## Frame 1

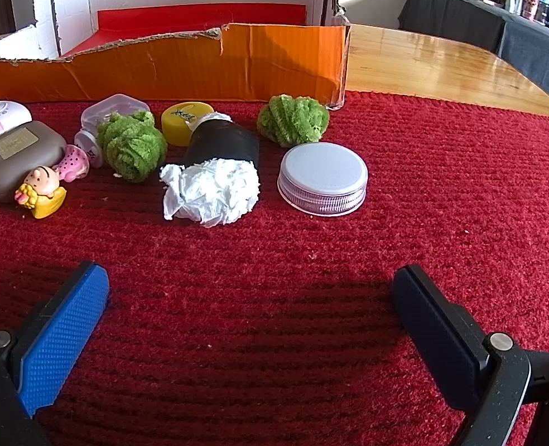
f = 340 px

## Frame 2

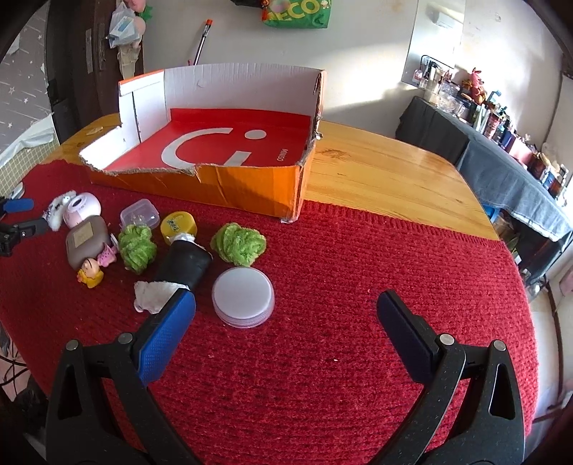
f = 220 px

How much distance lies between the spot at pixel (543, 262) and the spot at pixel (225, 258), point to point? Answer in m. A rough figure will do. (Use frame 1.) 0.15 metres.
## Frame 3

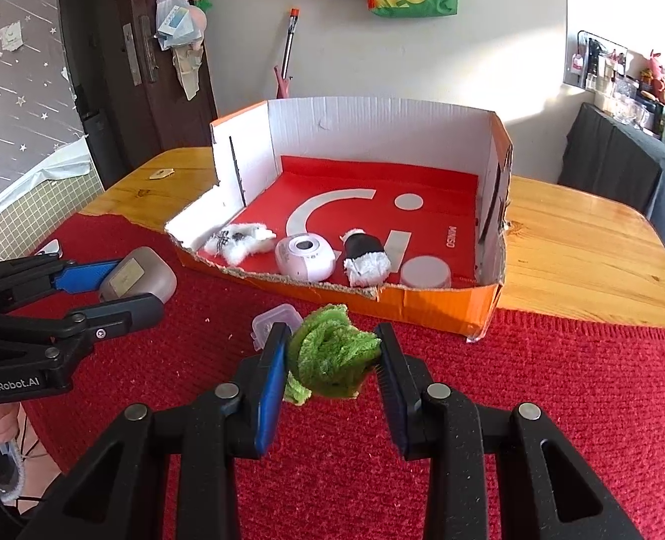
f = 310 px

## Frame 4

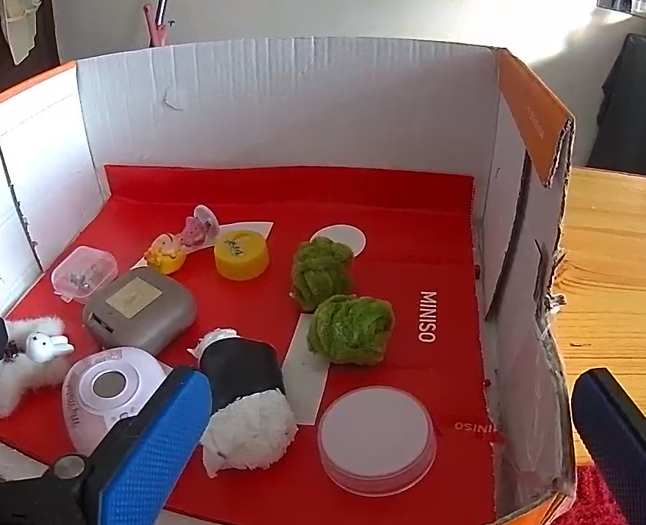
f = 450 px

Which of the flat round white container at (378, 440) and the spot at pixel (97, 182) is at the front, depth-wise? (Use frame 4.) The flat round white container at (378, 440).
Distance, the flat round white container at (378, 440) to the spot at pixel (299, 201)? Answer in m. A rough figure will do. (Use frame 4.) 0.19 metres.
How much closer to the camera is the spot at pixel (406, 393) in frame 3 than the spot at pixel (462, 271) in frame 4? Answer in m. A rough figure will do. 0.16 metres.
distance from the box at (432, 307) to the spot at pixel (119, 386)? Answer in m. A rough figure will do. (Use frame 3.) 0.24 metres.
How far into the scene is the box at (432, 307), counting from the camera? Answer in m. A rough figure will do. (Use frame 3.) 0.18 metres.
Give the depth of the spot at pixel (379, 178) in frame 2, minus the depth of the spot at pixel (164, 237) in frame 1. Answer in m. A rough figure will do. 0.16 metres.
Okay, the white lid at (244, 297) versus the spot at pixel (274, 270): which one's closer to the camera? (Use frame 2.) The white lid at (244, 297).
